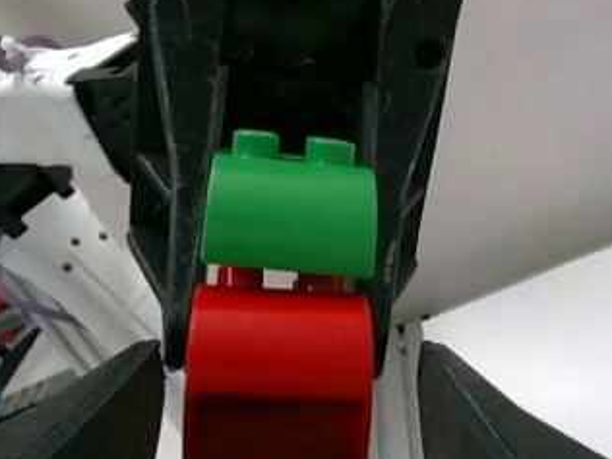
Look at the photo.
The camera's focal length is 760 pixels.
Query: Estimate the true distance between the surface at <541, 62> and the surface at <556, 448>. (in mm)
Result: About 696 millimeters
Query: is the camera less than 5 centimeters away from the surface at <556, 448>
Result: No
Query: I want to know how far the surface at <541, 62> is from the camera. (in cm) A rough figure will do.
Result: About 73 centimeters
